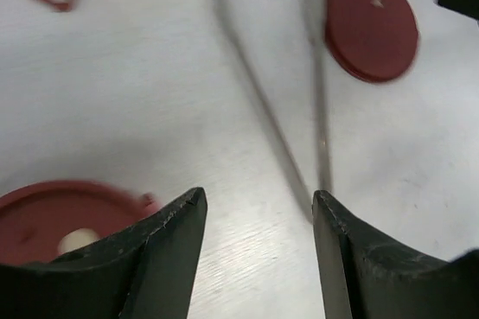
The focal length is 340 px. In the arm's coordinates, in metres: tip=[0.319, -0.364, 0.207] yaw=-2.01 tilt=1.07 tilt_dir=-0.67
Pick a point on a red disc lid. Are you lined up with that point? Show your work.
Red disc lid: pixel (372, 25)
Spot straight below the gripper: (189, 202)
Gap right in the picture ≈ 0.207 m
Gap up in the picture ≈ 0.213 m
Picture right, in the arm's axes = (cos(yaw), sin(yaw)) = (cos(-2.01), sin(-2.01)) = (-0.425, -0.905)
Picture up, in the arm's axes = (-sin(yaw), cos(yaw)) = (0.905, -0.425)
Move = gap right × picture right + gap up × picture up = 0.207 × (-0.425, -0.905) + 0.213 × (0.905, -0.425) = (0.105, -0.278) m
Goal = tip + move = (0.319, -0.364) + (0.105, -0.278) = (0.424, -0.642) m
Length of the move = √(0.105² + (-0.278)²) = 0.297 m
Lined up (within 0.02 m)? 0.297 ≥ 0.02, so no
